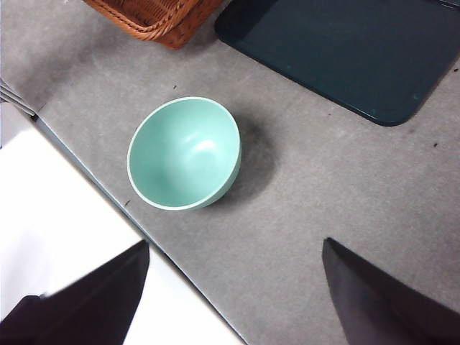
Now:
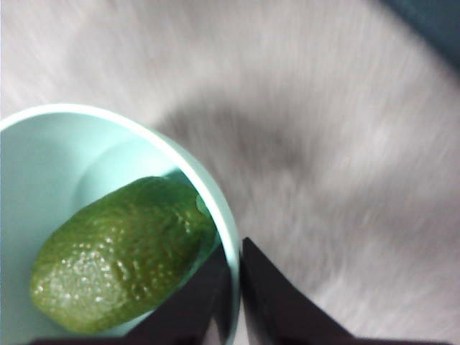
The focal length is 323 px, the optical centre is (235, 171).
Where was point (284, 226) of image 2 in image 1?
[255, 154]
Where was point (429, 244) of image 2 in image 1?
[316, 147]
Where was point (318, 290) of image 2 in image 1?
[273, 179]
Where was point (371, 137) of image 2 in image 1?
[287, 112]
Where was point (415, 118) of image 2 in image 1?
[302, 102]
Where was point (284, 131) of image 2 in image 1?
[251, 115]
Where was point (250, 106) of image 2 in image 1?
[236, 108]
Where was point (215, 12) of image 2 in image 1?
[220, 77]
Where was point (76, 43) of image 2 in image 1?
[156, 97]
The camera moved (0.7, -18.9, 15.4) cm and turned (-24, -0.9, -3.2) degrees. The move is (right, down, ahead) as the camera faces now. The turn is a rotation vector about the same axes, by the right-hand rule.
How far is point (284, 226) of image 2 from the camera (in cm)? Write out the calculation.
Same point in image 1: (255, 154)
Lens distortion: small
Without the rotation = (255, 154) rotated by (24, 0.9, 3.2) degrees = (268, 8)
Disparity in y = 8 - 226 = -218 px
Pixels from centre = 8 - 171 = -163 px
Depth = (focal length · move down - pixels from centre · move ahead) / disparity = (323 · (-18.9) - (-163) · 15.4) / (-218) = (-6104.7 - (-2510.2)) / (-218) = -3594.5 / (-218) = 16.5 cm
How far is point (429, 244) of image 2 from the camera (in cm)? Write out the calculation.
Same point in image 1: (316, 147)
Lens distortion: small
Without the rotation = (316, 147) rotated by (24, 0.9, 3.2) degrees = (338, 3)
Disparity in y = 3 - 244 = -241 px
Pixels from centre = 3 - 171 = -168 px
Depth = (focal length · move down - pixels from centre · move ahead) / disparity = (323 · (-18.9) - (-168) · 15.4) / (-241) = (-6104.7 - (-2587.2)) / (-241) = -3517.5 / (-241) = 14.6 cm
